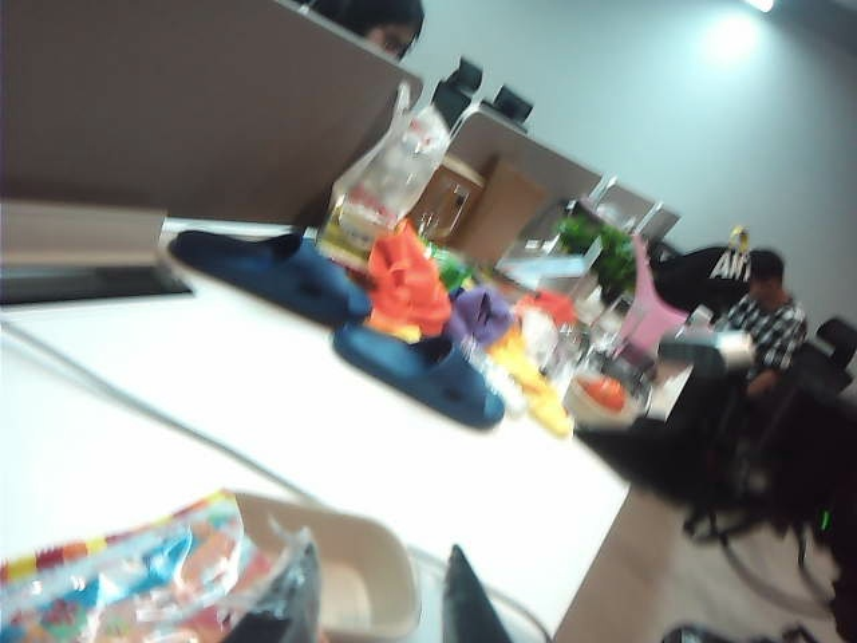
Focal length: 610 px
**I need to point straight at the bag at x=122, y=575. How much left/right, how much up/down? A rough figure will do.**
Approximately 13 centimetres to the left and 14 centimetres down.

